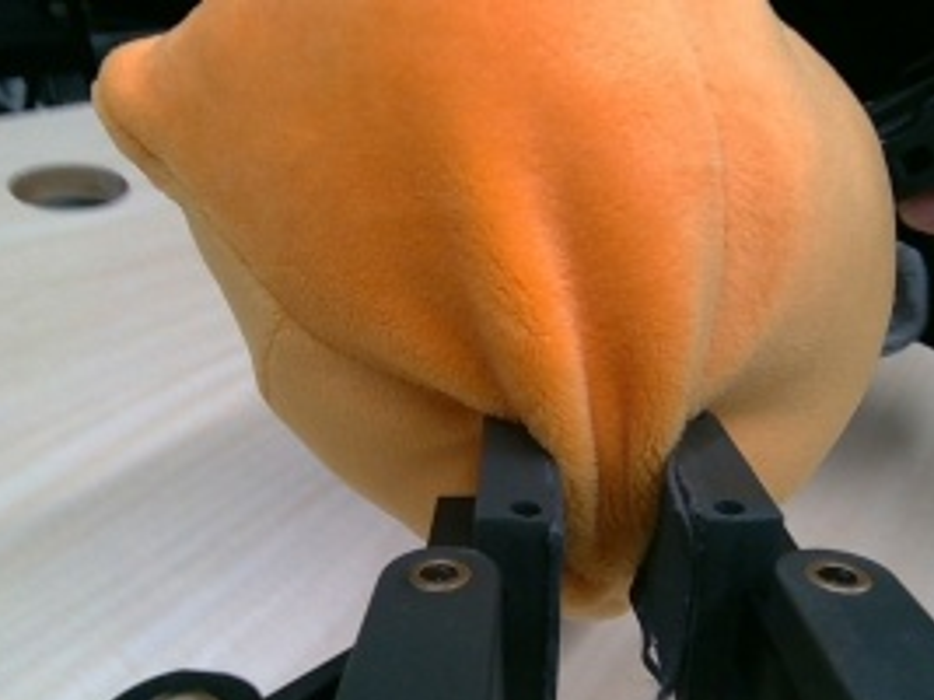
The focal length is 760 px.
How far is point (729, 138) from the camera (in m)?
0.09
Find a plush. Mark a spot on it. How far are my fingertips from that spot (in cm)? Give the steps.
Where the fingertips would meet: at (593, 470), depth ~ 11.4 cm
Plush: at (536, 201), depth ~ 8.1 cm
Forward = object depth - fingertip depth = 8.1 - 11.4 = -3.3 cm
Right of the fingertips ~ -0.9 cm
Down from the fingertips ~ -3.1 cm
Distance = sqrt(forward**2 + right**2 + down**2) = sqrt((-3.3)**2 + (-0.9)**2 + (-3.1)**2) = 4.6 cm
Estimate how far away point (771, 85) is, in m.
0.09
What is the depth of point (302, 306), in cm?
9.3
